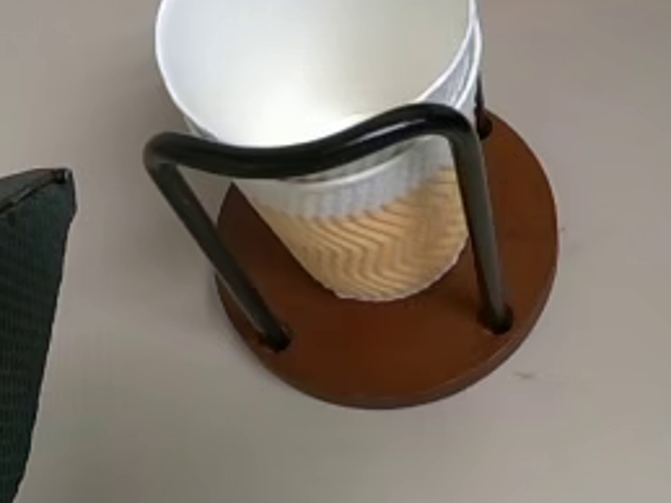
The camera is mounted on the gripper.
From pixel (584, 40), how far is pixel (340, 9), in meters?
0.115 m
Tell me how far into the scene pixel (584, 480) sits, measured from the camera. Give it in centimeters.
27.8 cm
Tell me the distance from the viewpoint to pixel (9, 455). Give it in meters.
0.087 m
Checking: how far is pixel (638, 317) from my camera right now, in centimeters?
29.3 cm
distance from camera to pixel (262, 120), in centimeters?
26.6 cm
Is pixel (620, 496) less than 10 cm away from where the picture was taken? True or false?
false
